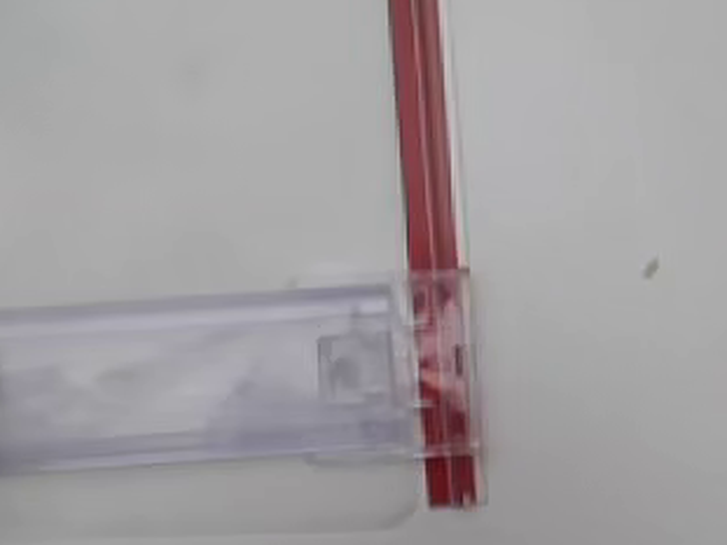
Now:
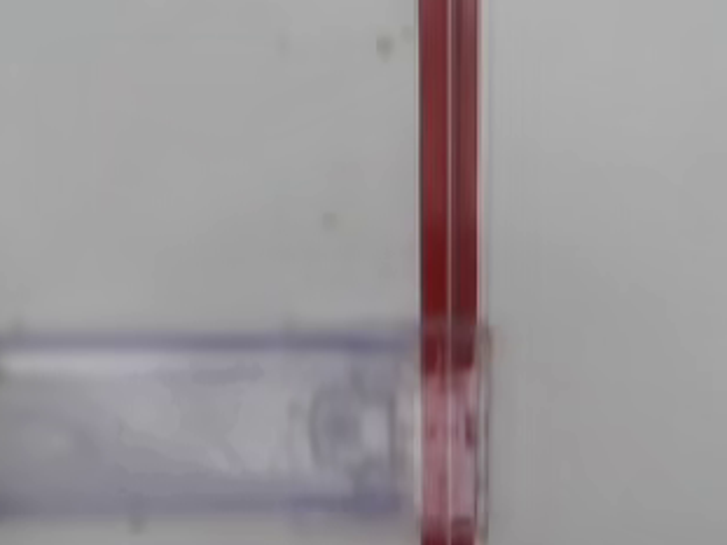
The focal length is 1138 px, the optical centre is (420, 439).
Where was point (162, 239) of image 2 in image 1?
out of view
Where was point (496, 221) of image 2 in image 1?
out of view
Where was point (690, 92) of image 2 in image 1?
out of view
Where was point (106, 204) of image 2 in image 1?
out of view
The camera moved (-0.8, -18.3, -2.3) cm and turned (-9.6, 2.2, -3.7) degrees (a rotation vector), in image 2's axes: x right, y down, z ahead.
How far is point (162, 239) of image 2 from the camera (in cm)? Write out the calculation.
Match in image 1: out of view, so can't triangulate
Depth: about 20.0 cm
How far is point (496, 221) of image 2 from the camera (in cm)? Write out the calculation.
Match in image 1: out of view, so can't triangulate
Depth: about 20.0 cm
